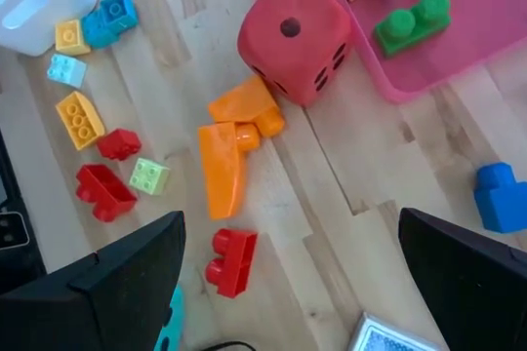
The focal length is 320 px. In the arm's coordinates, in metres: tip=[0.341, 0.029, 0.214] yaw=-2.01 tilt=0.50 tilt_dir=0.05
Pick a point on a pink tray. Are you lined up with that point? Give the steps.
Pink tray: at (493, 23)
Spot straight below the gripper: (335, 210)
Error right in the image ≈ 0.153 m
Error up in the image ≈ 0.182 m
Image right, in the arm's axes = (cos(yaw), sin(yaw)) = (cos(-2.01), sin(-2.01)) = (-0.425, -0.905)
Image up, in the arm's axes = (-sin(yaw), cos(yaw)) = (0.905, -0.425)
Move = error right * image right + error up * image up = 0.153 * (-0.425, -0.905) + 0.182 * (0.905, -0.425) = (0.100, -0.216) m
Goal = tip + move = (0.341, 0.029) + (0.100, -0.216) = (0.441, -0.187) m
Length of the move = sqrt(0.100^2 + (-0.216)^2) = 0.238 m
Lined up (within 0.02 m)? 0.238 >= 0.02, so no
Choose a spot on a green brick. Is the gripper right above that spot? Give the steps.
Green brick: at (150, 174)
Spot straight below the gripper: (335, 210)
Error right in the image ≈ -0.194 m
Error up in the image ≈ 0.038 m
Image right, in the arm's axes = (cos(yaw), sin(yaw)) = (cos(-2.01), sin(-2.01)) = (-0.425, -0.905)
Image up, in the arm's axes = (-sin(yaw), cos(yaw)) = (0.905, -0.425)
Move = error right * image right + error up * image up = -0.194 * (-0.425, -0.905) + 0.038 * (0.905, -0.425) = (0.117, 0.159) m
Goal = tip + move = (0.341, 0.029) + (0.117, 0.159) = (0.458, 0.188) m
Length of the move = sqrt(0.117^2 + 0.159^2) = 0.197 m
Lined up (within 0.02 m)? 0.197 >= 0.02, so no
